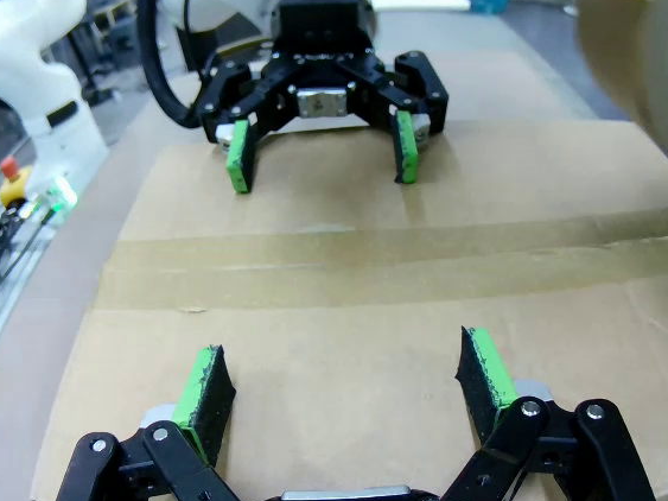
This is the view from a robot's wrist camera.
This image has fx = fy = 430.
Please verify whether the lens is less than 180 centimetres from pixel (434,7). Yes.
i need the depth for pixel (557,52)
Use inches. 112.8 inches, roughly.
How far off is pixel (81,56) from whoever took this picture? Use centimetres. That's 283.1 centimetres.
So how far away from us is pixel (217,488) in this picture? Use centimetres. It's roughly 8.1 centimetres from the lens.
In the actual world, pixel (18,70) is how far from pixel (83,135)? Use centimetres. It comes to 15.5 centimetres.
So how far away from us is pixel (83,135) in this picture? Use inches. It's 22.6 inches away.
